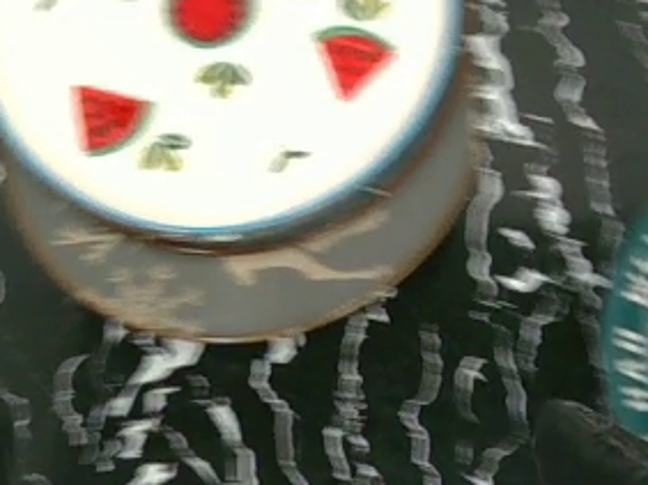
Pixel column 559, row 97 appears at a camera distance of 0.437m.
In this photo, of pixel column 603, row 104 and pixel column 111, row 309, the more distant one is pixel column 603, row 104.
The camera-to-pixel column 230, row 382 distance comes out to 0.390m.
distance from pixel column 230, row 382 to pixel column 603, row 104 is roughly 0.219m
